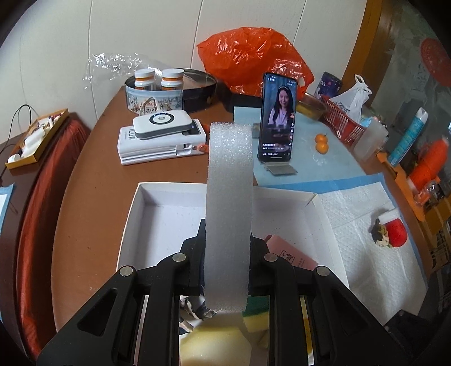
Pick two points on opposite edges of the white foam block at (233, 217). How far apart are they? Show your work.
True size ≈ 1.8 cm
Endpoints: (205, 216), (251, 218)
Apparent size = √((251 − 205)² + (218 − 216)²) = 46 px
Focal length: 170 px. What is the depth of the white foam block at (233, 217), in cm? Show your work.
Distance = focal length × true size ÷ apparent size = 170 × 1.8 ÷ 46 = 6.7 cm
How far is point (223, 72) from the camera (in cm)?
38.2
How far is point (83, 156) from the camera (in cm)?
24.7
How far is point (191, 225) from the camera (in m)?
0.212
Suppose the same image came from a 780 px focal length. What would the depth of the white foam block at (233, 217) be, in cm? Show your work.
Distance = focal length × true size ÷ apparent size = 780 × 1.8 ÷ 46 = 30.5 cm
